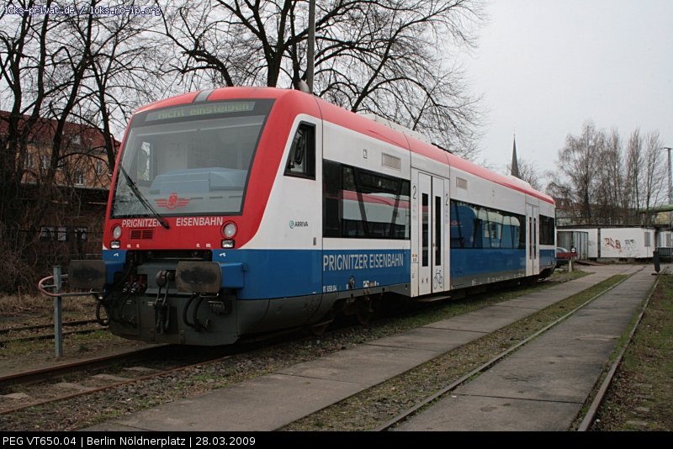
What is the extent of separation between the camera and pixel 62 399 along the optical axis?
6000 mm

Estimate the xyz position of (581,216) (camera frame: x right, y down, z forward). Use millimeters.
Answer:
(28217, -920, 74688)

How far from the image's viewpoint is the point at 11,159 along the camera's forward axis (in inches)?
611

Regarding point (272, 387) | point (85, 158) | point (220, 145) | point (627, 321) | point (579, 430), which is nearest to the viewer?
point (579, 430)

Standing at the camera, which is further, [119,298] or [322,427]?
[119,298]

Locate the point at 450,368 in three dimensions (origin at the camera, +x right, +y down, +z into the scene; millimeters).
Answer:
(1400, 1772, 7973)

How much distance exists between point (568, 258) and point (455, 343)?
3376cm

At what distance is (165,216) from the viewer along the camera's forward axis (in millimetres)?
7980

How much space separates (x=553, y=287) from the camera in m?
23.0

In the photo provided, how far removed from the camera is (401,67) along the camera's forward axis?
23234 mm

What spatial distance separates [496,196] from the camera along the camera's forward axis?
57.0 ft

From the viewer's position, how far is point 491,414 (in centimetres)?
571

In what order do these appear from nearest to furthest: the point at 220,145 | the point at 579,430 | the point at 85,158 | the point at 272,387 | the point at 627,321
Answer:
the point at 579,430 → the point at 272,387 → the point at 220,145 → the point at 627,321 → the point at 85,158

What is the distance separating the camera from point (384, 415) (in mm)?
5723

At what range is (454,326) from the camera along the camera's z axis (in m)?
11.8

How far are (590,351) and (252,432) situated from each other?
591 cm

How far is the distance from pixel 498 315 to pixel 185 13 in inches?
560

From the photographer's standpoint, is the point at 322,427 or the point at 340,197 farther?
the point at 340,197

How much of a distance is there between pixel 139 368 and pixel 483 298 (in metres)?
11.9

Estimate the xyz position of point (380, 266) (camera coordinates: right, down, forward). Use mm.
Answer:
(701, 661, 10297)

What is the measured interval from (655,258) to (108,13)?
1131 inches

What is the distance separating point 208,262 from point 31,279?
946 centimetres

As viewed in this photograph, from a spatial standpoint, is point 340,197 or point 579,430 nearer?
point 579,430
